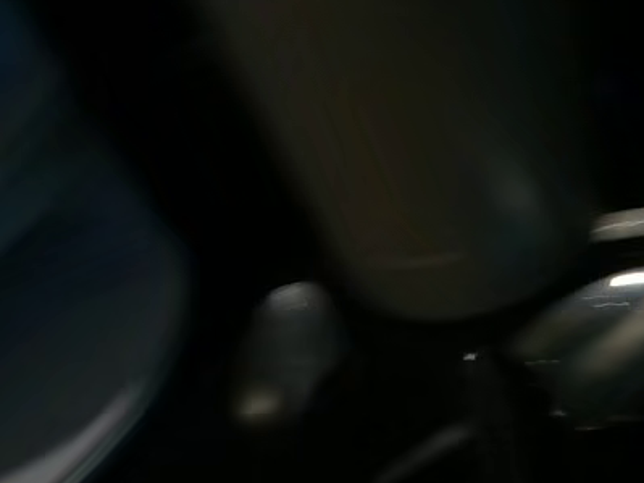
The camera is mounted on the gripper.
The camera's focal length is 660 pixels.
Q: Say which is more distant from the camera: the spot at pixel [315, 365] or the spot at pixel [588, 272]. Reply in plain English.
A: The spot at pixel [588, 272], it's more distant.
Q: How far from the camera would you say the spot at pixel [507, 285] is? I need it in mm. Reply in plain English.
A: Close to 221 mm.
Q: Which of these is closer to the viewer: the spot at pixel [244, 29] or the spot at pixel [404, 285]? Reply in plain English.
A: I'd say the spot at pixel [244, 29].
Q: Estimate the camera's range to the spot at pixel [333, 183]. I need it in mm. Reply in plain English.
A: Approximately 212 mm.
Q: The spot at pixel [372, 273] to the spot at pixel [404, 285], how far? I need it in mm. Reply in plain English.
A: Around 13 mm.
Q: Does the spot at pixel [372, 273] fall at a range of less than 500 mm from the camera? Answer yes or no.
A: yes
Q: Please estimate how far the spot at pixel [588, 272] lies from the spot at pixel [507, 285]. I need it in mm. Reply in plain English.
A: That's roughly 34 mm.
